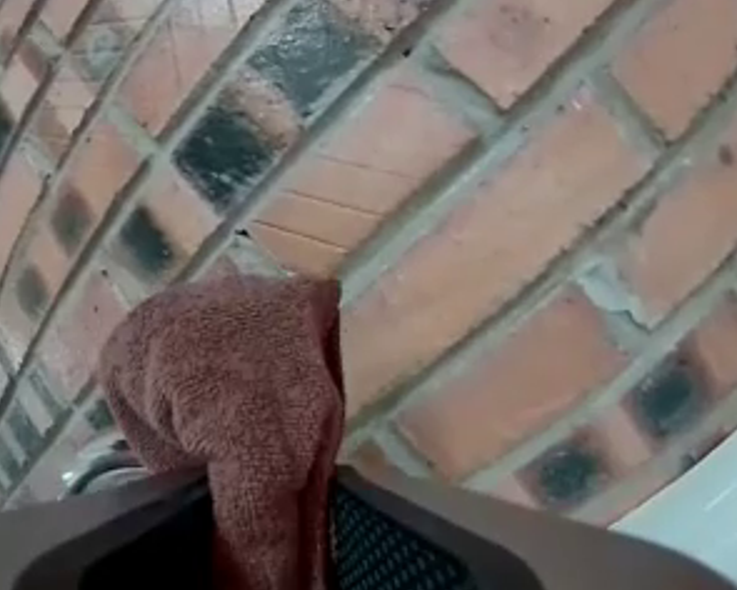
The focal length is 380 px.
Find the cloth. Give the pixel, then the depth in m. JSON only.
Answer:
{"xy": [246, 501], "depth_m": 0.081}

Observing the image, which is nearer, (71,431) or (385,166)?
(385,166)

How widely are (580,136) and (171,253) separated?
0.212m

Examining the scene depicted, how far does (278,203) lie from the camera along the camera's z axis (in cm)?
17.6

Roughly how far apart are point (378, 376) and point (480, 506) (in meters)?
0.110

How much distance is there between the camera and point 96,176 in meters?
0.186

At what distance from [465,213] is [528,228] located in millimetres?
28

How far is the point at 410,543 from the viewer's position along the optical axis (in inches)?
2.73

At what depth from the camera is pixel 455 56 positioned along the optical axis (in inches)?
6.05

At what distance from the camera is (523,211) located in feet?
0.534

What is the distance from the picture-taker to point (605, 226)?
0.159m

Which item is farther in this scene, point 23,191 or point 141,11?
point 23,191

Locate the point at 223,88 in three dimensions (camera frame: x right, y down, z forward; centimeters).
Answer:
(-7.1, -10.6, 16.8)

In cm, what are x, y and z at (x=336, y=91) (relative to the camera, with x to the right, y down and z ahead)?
(-1.3, -9.5, 16.3)

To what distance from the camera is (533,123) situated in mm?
155

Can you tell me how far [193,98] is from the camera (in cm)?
17.1

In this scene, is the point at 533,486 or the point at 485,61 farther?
the point at 533,486

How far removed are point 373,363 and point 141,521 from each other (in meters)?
0.134
